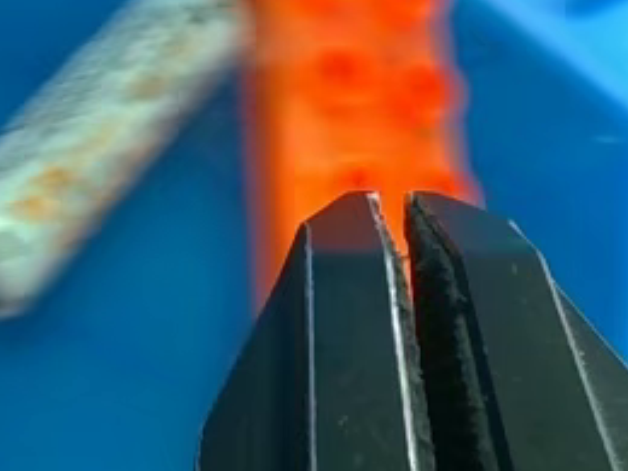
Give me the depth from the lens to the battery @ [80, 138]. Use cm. Roughly 11.6 centimetres from the viewpoint.
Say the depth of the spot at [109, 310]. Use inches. Approximately 4.7 inches.
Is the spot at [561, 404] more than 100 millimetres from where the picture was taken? No
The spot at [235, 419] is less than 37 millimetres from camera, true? No
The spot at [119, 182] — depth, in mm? I'd say 121 millimetres.
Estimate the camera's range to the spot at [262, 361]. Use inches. That's 2.8 inches.
